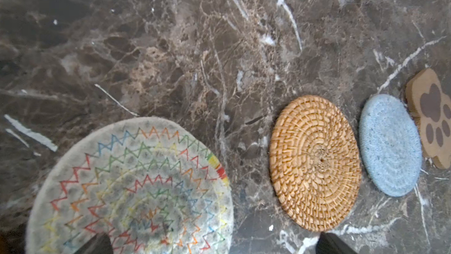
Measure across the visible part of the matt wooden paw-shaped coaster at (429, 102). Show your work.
Real size ≈ 12.4 cm
Edge pixels: (420, 71), (449, 166)
Size in the image = √((449 - 420)² + (166 - 71)²) = 99 px
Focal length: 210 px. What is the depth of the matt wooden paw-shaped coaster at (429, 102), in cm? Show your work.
Distance = focal length × real size / size in the image = 210 × 12.4 / 99 = 26.3 cm
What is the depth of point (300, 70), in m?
0.189
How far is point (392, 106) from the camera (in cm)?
23.6
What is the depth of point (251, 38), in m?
0.170
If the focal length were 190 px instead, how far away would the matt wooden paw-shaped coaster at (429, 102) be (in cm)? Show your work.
Distance = focal length × real size / size in the image = 190 × 12.4 / 99 = 23.8 cm
